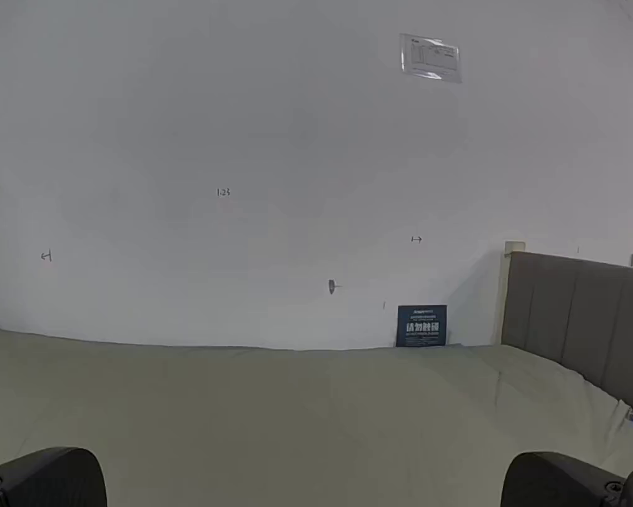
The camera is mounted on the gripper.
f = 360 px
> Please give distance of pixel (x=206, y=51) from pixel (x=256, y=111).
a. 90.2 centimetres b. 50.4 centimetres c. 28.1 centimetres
c
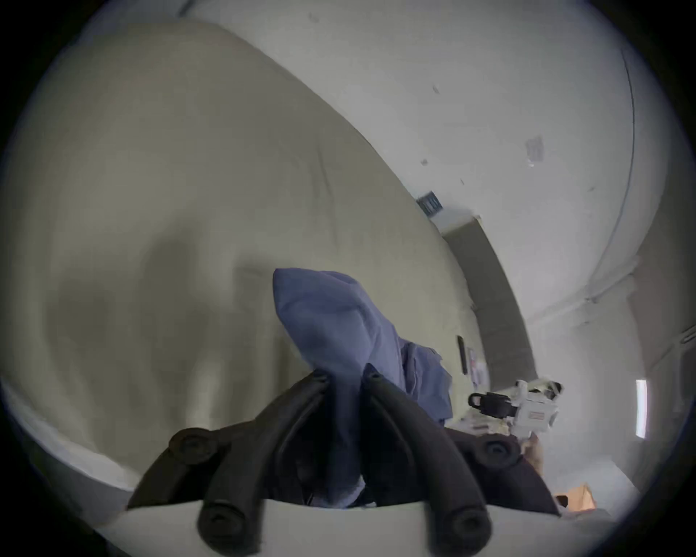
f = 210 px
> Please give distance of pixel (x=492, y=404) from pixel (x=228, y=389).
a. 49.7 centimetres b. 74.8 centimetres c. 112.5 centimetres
a
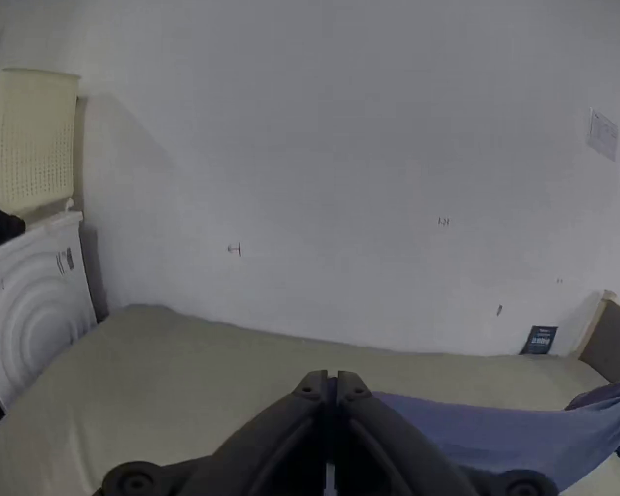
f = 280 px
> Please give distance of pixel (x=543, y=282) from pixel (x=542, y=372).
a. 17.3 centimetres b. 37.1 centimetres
b
